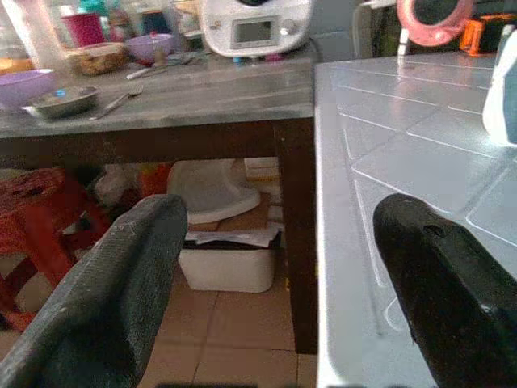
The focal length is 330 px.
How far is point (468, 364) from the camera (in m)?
0.062
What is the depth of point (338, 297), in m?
0.179
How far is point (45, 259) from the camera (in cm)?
84.5
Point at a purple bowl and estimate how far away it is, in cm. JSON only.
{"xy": [140, 46], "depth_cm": 91.4}
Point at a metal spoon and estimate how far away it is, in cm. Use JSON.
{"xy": [139, 89], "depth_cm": 69.2}
